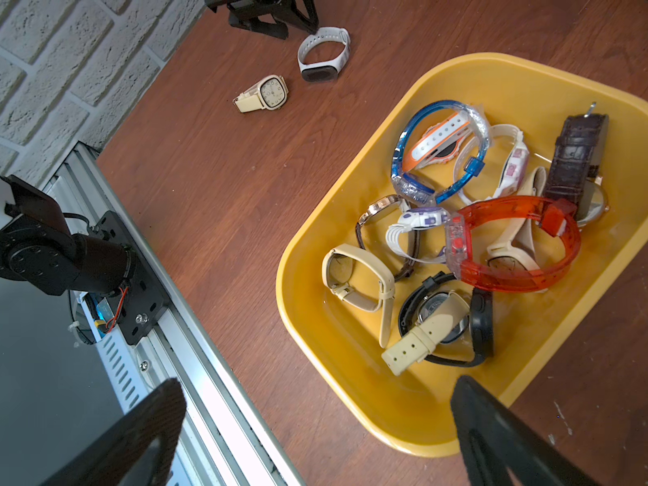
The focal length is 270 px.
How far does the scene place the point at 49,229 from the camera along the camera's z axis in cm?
25.5

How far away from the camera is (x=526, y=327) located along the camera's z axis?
0.646ft

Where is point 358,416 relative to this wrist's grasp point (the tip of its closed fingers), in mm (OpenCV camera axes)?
(21, 49, 71)

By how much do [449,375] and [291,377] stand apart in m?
0.14

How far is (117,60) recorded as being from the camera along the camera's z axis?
1.587 ft

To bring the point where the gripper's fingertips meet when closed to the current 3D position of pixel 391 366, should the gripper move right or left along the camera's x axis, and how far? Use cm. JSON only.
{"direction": "right", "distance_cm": 4.3}

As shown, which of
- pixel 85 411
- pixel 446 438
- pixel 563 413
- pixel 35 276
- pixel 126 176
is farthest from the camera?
pixel 126 176

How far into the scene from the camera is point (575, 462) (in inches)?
7.07

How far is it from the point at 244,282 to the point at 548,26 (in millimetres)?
379

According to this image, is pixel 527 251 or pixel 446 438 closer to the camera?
pixel 446 438

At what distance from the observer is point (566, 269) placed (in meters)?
0.17

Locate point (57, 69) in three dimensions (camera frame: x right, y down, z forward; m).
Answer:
(-0.434, -0.263, 0.434)

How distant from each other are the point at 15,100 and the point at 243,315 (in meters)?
0.50

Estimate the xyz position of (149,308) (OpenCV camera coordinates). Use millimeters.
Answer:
(-211, 74, 328)

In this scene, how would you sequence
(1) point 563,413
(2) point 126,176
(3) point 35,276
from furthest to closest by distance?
(2) point 126,176, (3) point 35,276, (1) point 563,413

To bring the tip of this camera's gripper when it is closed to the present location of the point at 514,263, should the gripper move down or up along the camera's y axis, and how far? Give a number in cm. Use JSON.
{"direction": "up", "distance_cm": 3.6}

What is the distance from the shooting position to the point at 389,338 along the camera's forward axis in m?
0.23

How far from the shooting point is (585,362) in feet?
0.62

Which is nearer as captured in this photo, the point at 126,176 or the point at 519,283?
the point at 519,283

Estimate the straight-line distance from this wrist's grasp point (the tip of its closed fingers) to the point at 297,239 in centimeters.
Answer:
13.1

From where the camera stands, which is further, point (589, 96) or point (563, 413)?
point (563, 413)

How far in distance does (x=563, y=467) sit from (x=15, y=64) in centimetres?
68.4

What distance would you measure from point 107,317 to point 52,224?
0.14 meters

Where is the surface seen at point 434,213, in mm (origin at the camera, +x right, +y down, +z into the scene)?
(81, -21, 202)

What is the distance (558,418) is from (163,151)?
0.52 m

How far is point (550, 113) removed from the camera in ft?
0.62

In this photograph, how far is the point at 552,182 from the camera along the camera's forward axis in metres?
0.18
